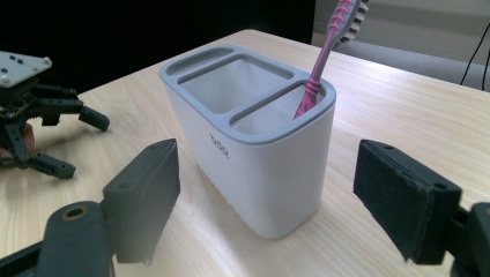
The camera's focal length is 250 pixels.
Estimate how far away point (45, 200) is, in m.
0.276
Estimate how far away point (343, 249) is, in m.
0.190
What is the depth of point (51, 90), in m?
0.328
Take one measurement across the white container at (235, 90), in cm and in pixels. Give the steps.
Physical size ≈ 16.8 cm
Edge pixels: (230, 45), (306, 218)
Size in pixels = sqrt((306 - 230)^2 + (218 - 45)^2) = 189 px
